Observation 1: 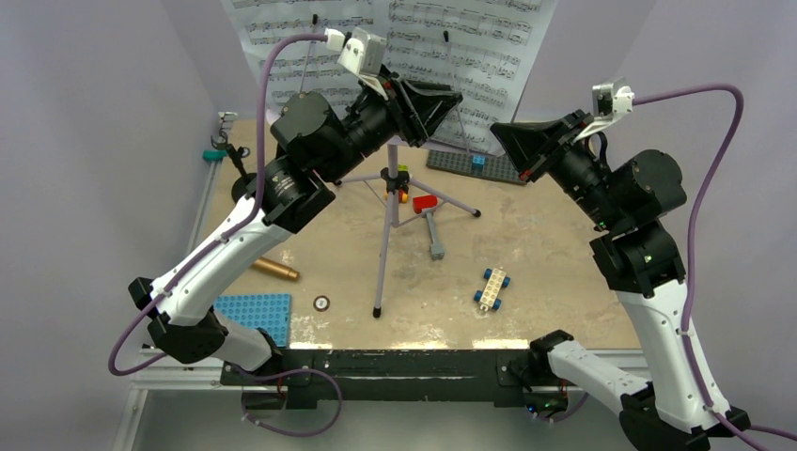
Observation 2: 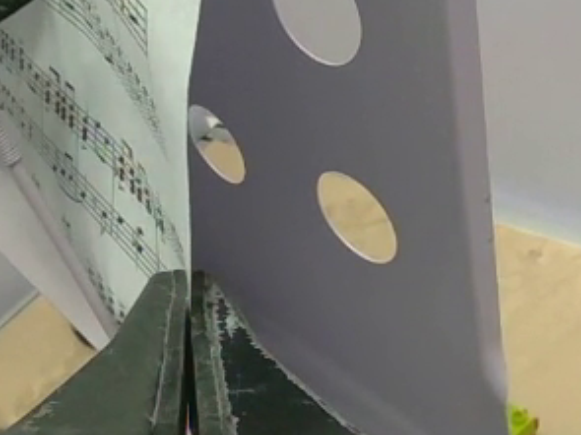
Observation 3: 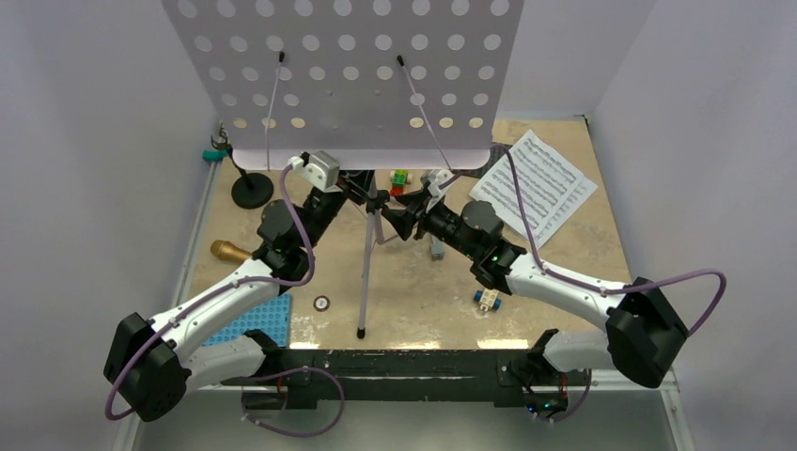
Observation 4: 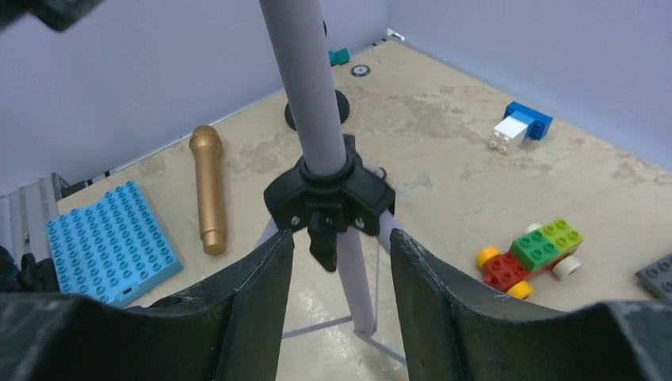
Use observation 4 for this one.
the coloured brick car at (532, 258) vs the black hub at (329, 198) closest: the black hub
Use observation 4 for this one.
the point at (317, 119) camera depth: 13.5 centimeters
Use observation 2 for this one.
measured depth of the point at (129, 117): 15.1 centimeters
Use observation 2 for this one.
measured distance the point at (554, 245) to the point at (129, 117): 73.6 centimeters
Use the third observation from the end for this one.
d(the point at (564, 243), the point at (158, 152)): 73.9 centimeters
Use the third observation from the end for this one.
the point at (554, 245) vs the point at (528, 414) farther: the point at (554, 245)
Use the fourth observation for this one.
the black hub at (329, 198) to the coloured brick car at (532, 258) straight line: 27.8 centimeters
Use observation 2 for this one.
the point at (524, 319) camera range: 77.4 centimeters
